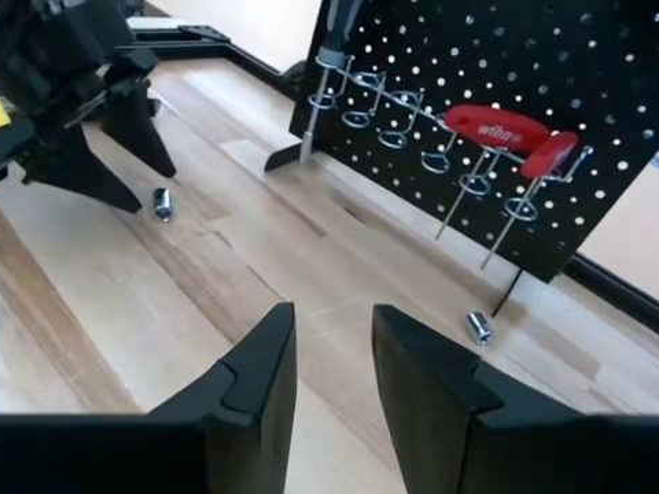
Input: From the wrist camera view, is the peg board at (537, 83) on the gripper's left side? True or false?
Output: False
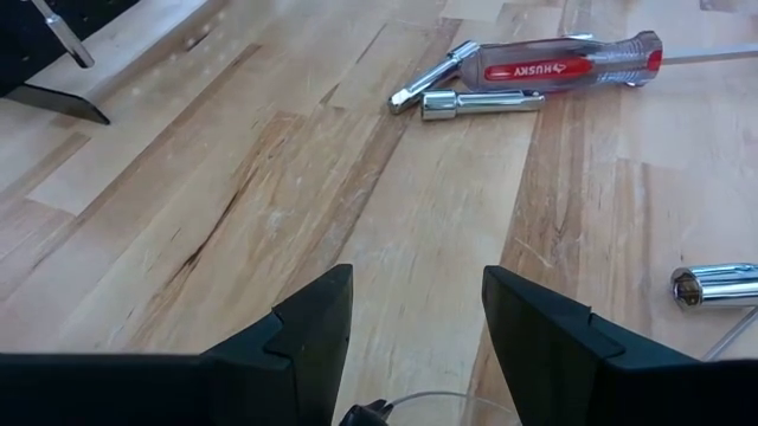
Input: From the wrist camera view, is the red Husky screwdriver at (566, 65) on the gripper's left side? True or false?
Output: False
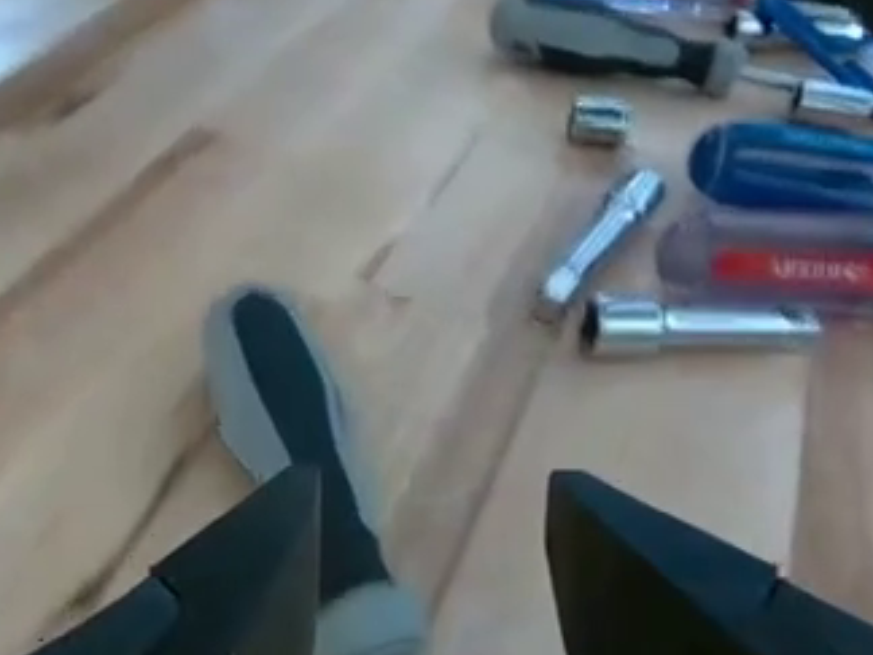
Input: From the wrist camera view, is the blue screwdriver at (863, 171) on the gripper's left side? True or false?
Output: False
